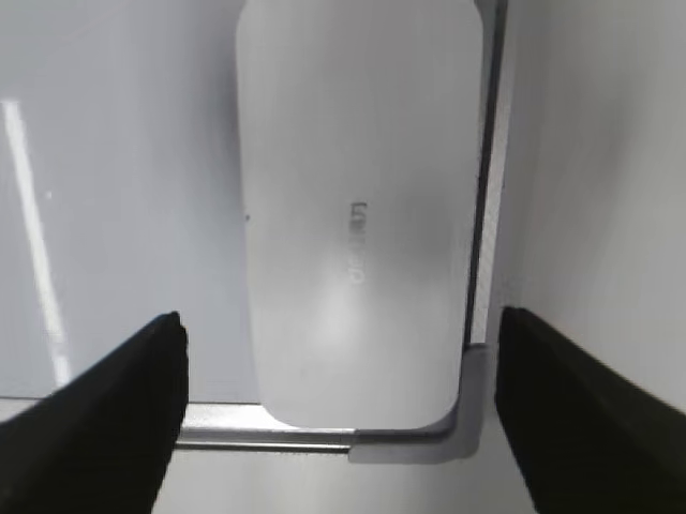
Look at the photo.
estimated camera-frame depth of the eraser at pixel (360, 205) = 6 in
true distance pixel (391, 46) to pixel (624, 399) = 4 in
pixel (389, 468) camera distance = 9 in
